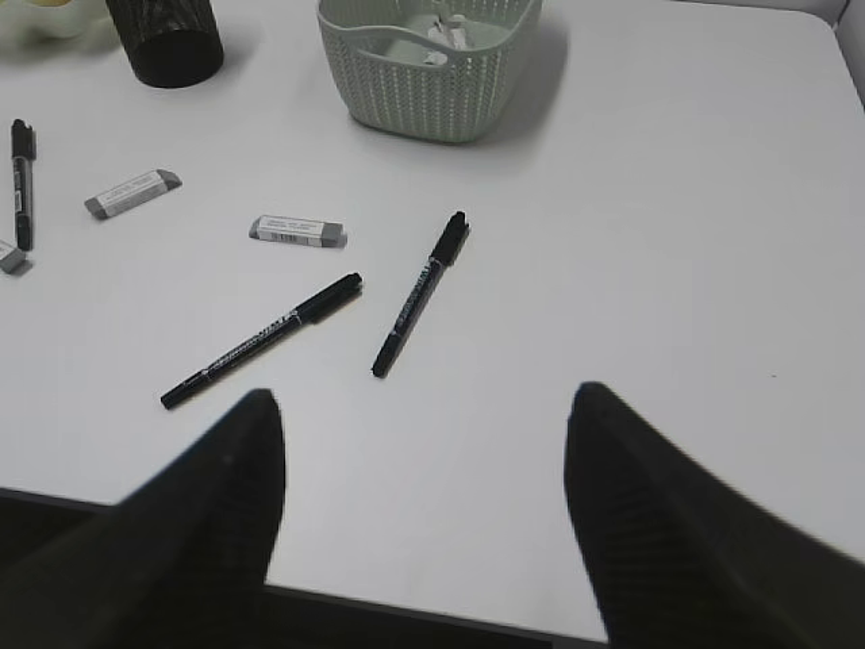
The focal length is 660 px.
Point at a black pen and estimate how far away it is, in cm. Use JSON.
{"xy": [442, 257], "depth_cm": 43.5}
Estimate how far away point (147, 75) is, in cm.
55.8
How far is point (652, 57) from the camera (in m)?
0.585
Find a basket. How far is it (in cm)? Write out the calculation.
Pixel: (385, 91)
Opposite edges: (331, 71), (521, 71)
Span in pixels = 521 - 331 = 190 px
Physical span: about 14.0 cm
Distance = focal length * physical span / span in pixels = 660 * 14.0 / 190 = 48.6 cm
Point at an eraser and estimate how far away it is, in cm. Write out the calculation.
Pixel: (130, 195)
Opposite edges: (91, 212), (175, 174)
Span in pixels = sqrt((175 - 91)^2 + (212 - 174)^2) = 92 px
Physical span: about 6.2 cm
Distance = focal length * physical span / span in pixels = 660 * 6.2 / 92 = 44.5 cm
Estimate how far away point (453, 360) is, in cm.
39.7
